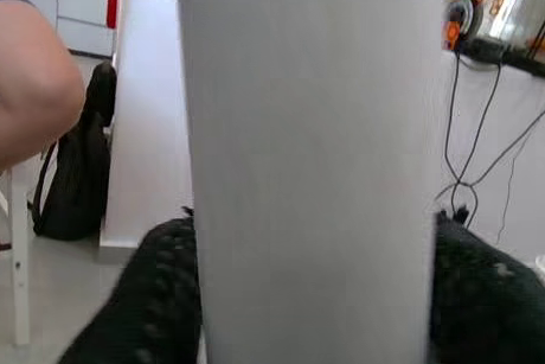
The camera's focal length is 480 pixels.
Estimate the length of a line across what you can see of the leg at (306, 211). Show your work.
Actual size: about 3.2 cm
Edges: (196, 211), (430, 211)
Apparent size = 430 - 196 = 234 px
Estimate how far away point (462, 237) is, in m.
0.080
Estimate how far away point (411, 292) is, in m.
0.066
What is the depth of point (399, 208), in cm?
6.2
